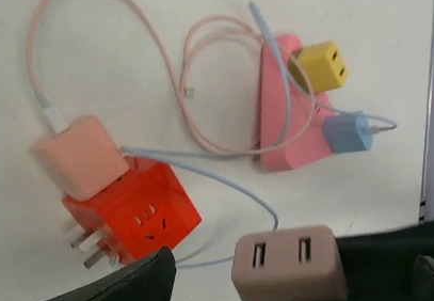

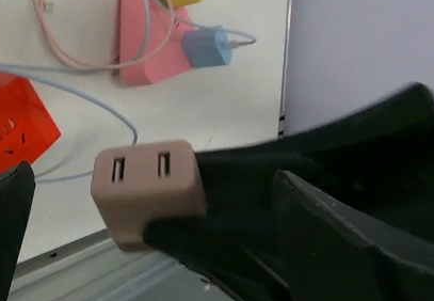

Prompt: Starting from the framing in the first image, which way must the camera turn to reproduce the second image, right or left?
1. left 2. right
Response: 2.

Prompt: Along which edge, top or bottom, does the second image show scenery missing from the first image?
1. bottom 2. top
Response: 1.

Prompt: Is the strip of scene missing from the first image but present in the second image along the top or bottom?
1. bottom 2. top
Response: 1.

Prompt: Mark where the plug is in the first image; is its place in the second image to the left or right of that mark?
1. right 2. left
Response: 2.

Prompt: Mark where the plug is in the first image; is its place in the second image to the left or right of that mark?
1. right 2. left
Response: 2.

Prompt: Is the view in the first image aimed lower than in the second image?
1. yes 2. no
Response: 2.

